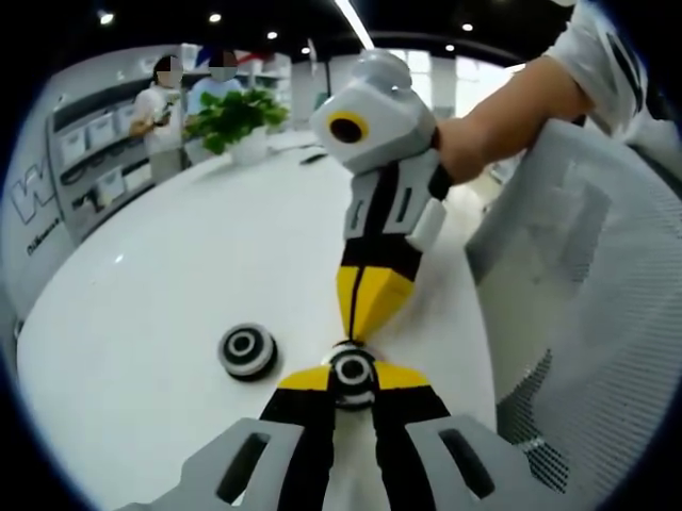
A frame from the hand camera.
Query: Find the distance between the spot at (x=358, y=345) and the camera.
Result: 13.8 centimetres
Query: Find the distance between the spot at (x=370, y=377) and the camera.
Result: 11.2 centimetres
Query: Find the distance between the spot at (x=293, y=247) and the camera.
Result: 25.5 centimetres
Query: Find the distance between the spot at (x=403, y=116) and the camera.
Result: 11.4 centimetres
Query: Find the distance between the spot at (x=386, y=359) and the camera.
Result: 14.4 centimetres
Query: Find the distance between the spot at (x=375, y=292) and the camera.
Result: 12.5 centimetres
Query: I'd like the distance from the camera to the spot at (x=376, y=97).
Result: 10.8 centimetres
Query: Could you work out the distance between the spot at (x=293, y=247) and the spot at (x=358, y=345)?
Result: 15.3 centimetres
